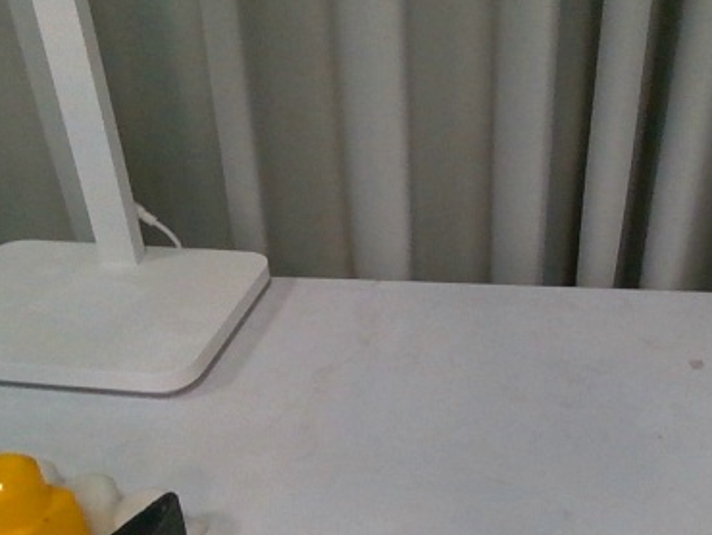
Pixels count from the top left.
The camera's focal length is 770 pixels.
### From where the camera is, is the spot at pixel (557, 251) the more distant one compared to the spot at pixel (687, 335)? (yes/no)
Yes

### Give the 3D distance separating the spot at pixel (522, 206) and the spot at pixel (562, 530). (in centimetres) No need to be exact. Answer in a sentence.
The spot at pixel (562, 530) lies at a distance from the spot at pixel (522, 206) of about 27 cm.

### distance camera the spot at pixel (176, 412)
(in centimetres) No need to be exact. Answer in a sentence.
Along the camera's viewing axis, the spot at pixel (176, 412) is 41 cm out.

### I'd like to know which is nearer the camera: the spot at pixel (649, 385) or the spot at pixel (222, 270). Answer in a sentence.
Of the spot at pixel (649, 385) and the spot at pixel (222, 270), the lower depth value goes to the spot at pixel (649, 385).

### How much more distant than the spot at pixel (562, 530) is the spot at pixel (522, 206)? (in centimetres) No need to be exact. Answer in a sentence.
Along the depth axis, the spot at pixel (522, 206) lies beyond the spot at pixel (562, 530) by 22 cm.

